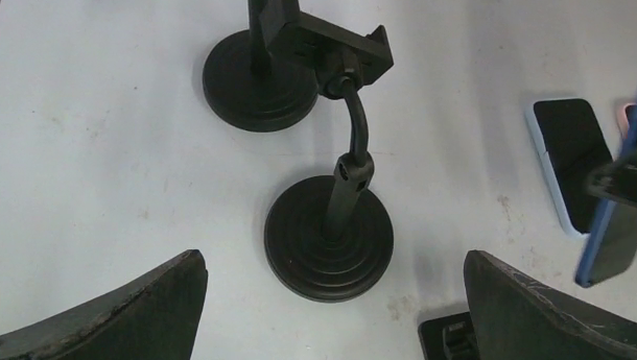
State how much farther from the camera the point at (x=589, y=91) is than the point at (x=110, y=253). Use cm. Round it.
12
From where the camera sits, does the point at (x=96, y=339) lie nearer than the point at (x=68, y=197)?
Yep
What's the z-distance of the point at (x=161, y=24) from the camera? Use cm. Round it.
47
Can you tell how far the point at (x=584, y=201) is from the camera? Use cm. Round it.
42
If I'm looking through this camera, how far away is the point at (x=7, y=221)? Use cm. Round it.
38
